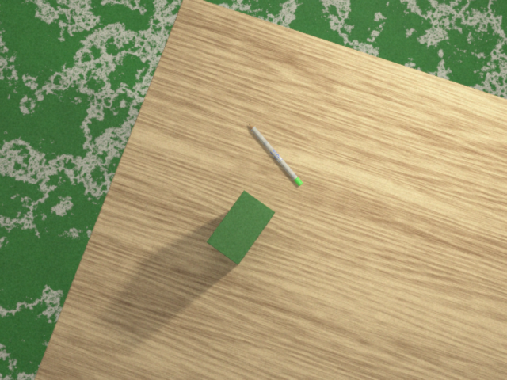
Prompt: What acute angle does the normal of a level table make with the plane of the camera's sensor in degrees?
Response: 81

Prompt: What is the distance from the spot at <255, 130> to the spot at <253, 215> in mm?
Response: 189

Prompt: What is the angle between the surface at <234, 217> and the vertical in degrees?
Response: 90

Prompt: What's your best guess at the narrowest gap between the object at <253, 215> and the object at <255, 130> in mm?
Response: 70

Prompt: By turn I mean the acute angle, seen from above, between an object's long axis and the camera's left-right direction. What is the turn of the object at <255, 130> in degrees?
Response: 50

